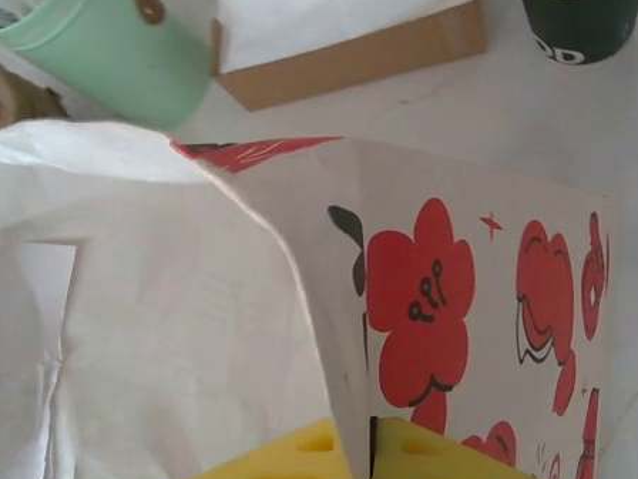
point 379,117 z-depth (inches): 17
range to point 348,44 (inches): 16
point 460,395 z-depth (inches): 5
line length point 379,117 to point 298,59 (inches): 3
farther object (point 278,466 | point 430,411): point 430,411
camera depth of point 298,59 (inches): 17
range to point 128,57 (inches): 18
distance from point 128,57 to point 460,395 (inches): 16
